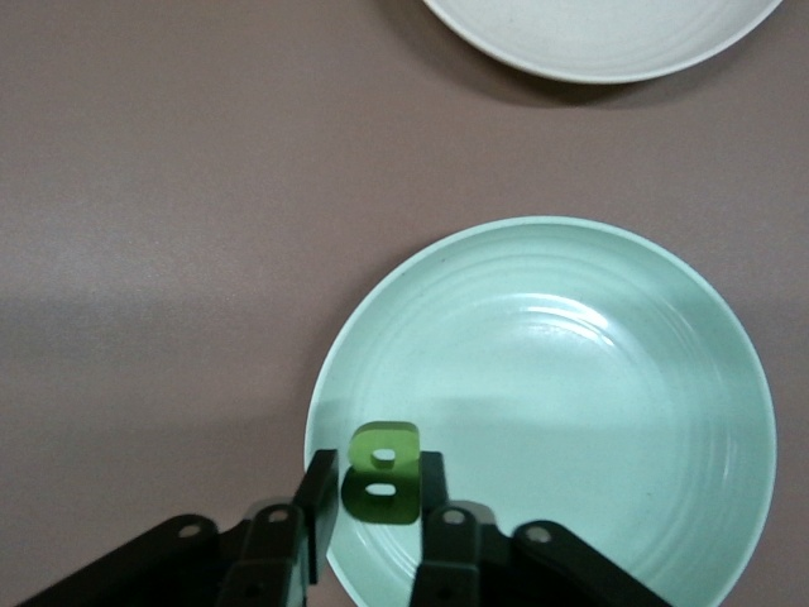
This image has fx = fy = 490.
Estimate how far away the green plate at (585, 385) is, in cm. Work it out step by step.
Real size: about 18.6 cm
Edge pixels: (361, 304), (774, 466)
Size in pixels = sqrt((774 - 361)^2 + (466 - 304)^2) = 444 px
Depth = focal length * real size / size in pixels = 490 * 18.6 / 444 = 20.5 cm
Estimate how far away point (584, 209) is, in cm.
22.8
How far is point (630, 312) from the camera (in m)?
0.218
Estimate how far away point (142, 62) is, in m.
0.219
